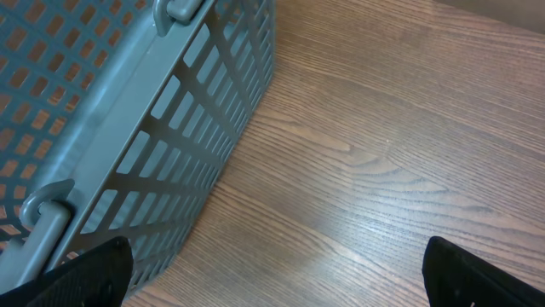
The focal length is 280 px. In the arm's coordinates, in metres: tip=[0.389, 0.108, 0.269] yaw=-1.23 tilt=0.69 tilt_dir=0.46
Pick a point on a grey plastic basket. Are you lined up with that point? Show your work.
Grey plastic basket: at (133, 84)
Going straight down, the gripper lands at: (292, 228)
Error right in the picture: about -0.068 m
Error up in the picture: about 0.072 m
Picture right, in the arm's axes = (cos(yaw), sin(yaw)) = (cos(-1.23), sin(-1.23)) = (0.334, -0.942)
Picture up, in the arm's axes = (-sin(yaw), cos(yaw)) = (0.942, 0.334)
Move = error right * picture right + error up * picture up = -0.068 * (0.334, -0.942) + 0.072 * (0.942, 0.334) = (0.045, 0.088) m
New position = tip + move = (0.389, 0.108) + (0.045, 0.088) = (0.434, 0.196) m
Length of the move = sqrt(0.045^2 + 0.088^2) = 0.099 m
Lined up (within 0.02 m)? 0.099 >= 0.02, so no
